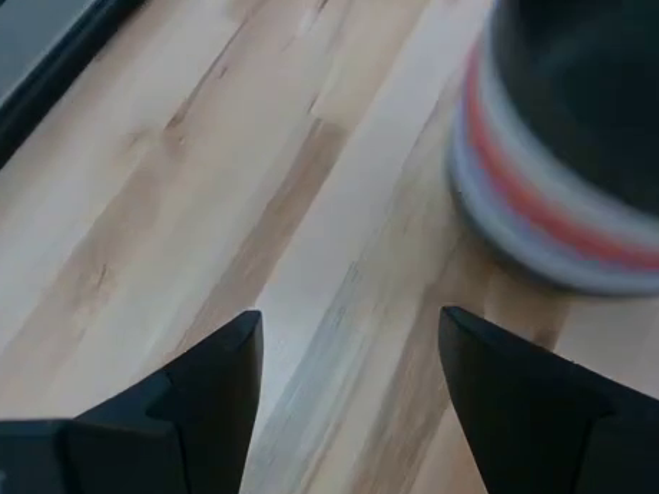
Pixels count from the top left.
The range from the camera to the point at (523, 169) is 200 millimetres.
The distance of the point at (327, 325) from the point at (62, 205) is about 210 millimetres.
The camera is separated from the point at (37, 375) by 280 millimetres.
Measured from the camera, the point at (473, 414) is 91 millimetres away.
